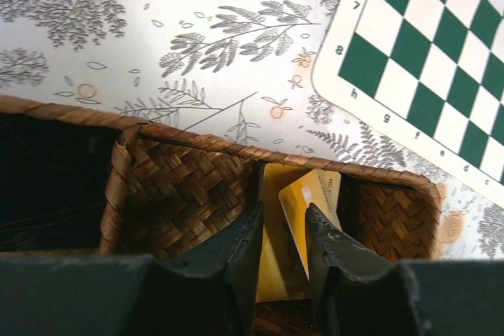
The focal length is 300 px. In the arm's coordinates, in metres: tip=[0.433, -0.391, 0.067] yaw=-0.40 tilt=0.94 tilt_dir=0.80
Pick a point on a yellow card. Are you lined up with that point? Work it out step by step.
Yellow card: at (306, 192)
Where the gripper would land, going straight down: (267, 204)
Error right in the picture ≈ 0.021 m
Error up in the picture ≈ 0.008 m
Picture right, in the arm's axes = (cos(yaw), sin(yaw)) = (cos(-0.40), sin(-0.40)) = (0.921, -0.389)
Picture up, in the arm's axes = (-sin(yaw), cos(yaw)) = (0.389, 0.921)
Move = error right × picture right + error up × picture up = 0.021 × (0.921, -0.389) + 0.008 × (0.389, 0.921) = (0.022, -0.001) m
Target = tip + move = (0.433, -0.391) + (0.022, -0.001) = (0.455, -0.392) m
Distance to move = √(0.022² + (-0.001)²) = 0.022 m
Lined up (within 0.02 m)? 0.022 ≥ 0.02, so no
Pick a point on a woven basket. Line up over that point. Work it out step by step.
Woven basket: at (181, 187)
Where the gripper would land, going straight down: (267, 204)
Error right in the picture ≈ -0.042 m
Error up in the picture ≈ 0.009 m
Picture right, in the arm's axes = (cos(yaw), sin(yaw)) = (cos(-0.40), sin(-0.40)) = (0.921, -0.389)
Picture up, in the arm's axes = (-sin(yaw), cos(yaw)) = (0.389, 0.921)
Move = error right × picture right + error up × picture up = -0.042 × (0.921, -0.389) + 0.009 × (0.389, 0.921) = (-0.035, 0.025) m
Target = tip + move = (0.433, -0.391) + (-0.035, 0.025) = (0.398, -0.366) m
Distance to move = √((-0.035)² + 0.025²) = 0.043 m
Already lined up (within 0.02 m)? 0.043 ≥ 0.02, so no
